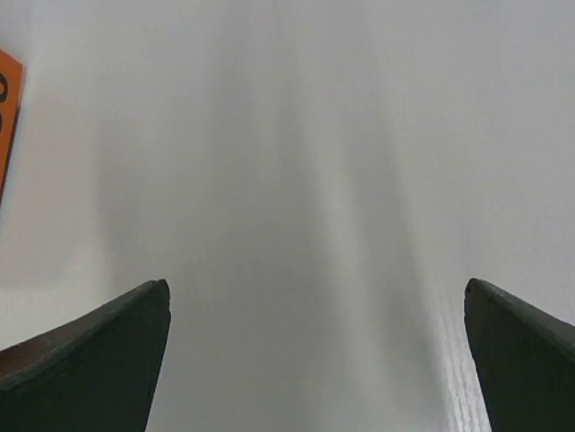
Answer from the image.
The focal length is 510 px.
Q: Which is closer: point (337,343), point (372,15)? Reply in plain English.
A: point (337,343)
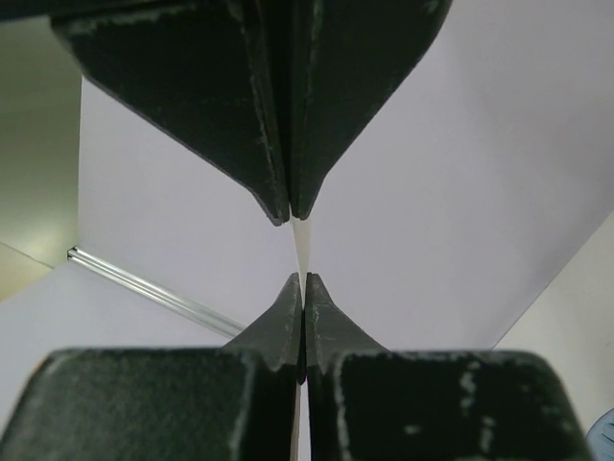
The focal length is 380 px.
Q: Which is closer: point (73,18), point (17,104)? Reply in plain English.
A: point (73,18)
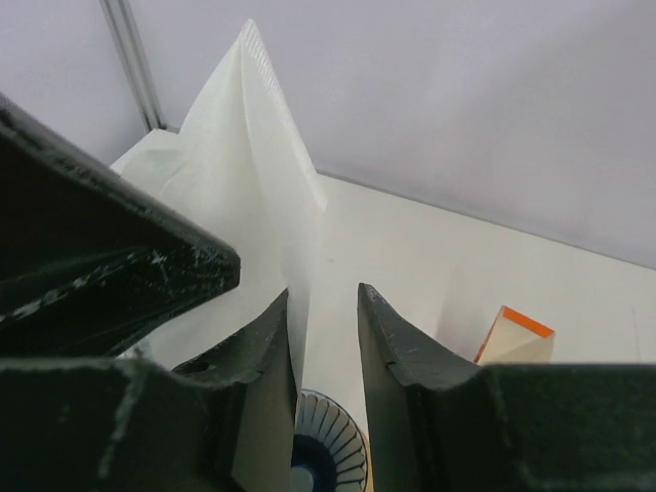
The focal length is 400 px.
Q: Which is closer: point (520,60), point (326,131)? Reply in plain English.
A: point (520,60)
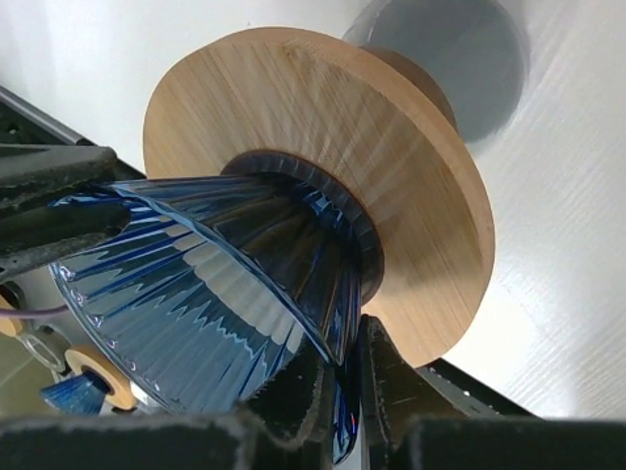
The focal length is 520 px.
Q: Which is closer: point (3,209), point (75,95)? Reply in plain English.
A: point (3,209)
